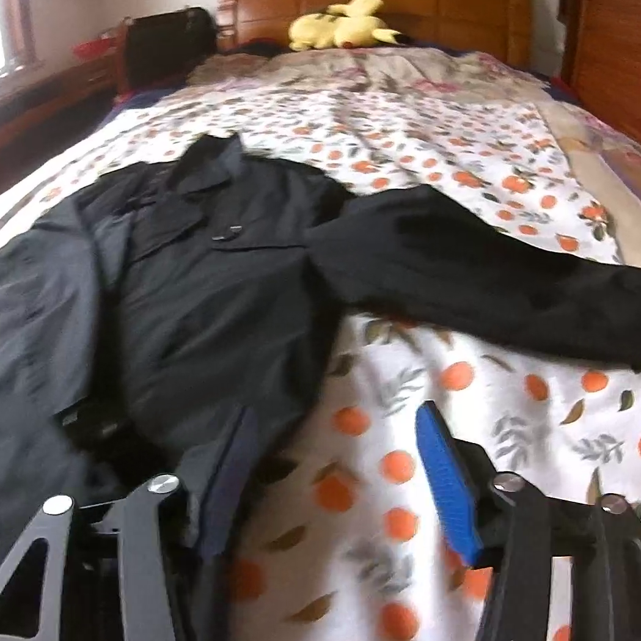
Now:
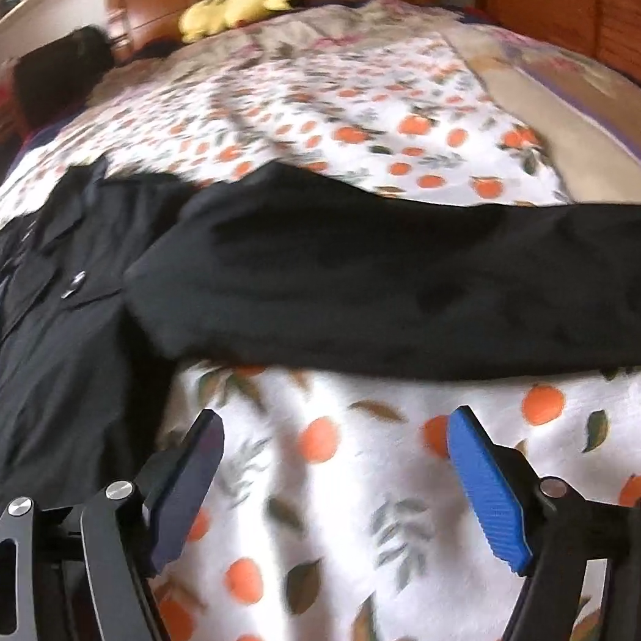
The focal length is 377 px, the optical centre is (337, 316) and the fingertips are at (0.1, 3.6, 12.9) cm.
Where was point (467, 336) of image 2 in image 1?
[555, 329]
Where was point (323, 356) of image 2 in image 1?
[467, 320]
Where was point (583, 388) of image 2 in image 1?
[619, 375]
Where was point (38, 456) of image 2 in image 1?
[205, 355]
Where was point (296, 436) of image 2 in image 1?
[440, 372]
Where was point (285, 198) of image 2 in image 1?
[446, 213]
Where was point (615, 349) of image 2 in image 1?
out of view
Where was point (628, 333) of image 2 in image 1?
out of view
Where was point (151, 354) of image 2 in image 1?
[330, 296]
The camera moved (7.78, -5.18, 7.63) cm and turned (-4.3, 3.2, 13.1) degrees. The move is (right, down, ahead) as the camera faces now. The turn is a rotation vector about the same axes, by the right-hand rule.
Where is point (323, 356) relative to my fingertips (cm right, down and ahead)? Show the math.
Same point in image 1: (467, 320)
Lens distortion: small
Without the rotation = (467, 320) rotated by (4.3, -3.2, -13.1) degrees = (439, 265)
Shift in x = 439 - 323 = 116 px
Pixels from centre = 439 - 337 = 102 px
Depth = (focal length * move right - pixels from centre * move ahead) / shift = (377 * 7.78 - 102 * 7.63) / 116 = (2933.06 - 778.26) / 116 = 2154.8 / 116 = 18.6 cm
Right of the camera = (x - centre x) * depth / focal length = (323 - 337) * 18.6 / 377 = -0.7 cm
Down from the camera = (y - centre y) * depth / focal length = (356 - 316) * 18.6 / 377 = 2.0 cm
From the fingertips = (right, down, depth) - fingertips = (-0.7, 2.0, 18.6) - (0.1, 3.6, 12.9) = (-0.8, -1.6, 5.7) cm
Is that point where the fingertips would close? no
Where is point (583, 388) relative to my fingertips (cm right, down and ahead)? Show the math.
Same point in image 1: (619, 375)
Lens distortion: too large to triangulate
Depth ~ 14.3 cm
Right of the camera ~ 11.2 cm
Down from the camera ~ 3.3 cm
From the fingertips = (right, down, depth) - fingertips = (11.2, 3.3, 14.3) - (0.1, 3.6, 12.9) = (11.1, -0.3, 1.4) cm
Is that point where the fingertips would close? no
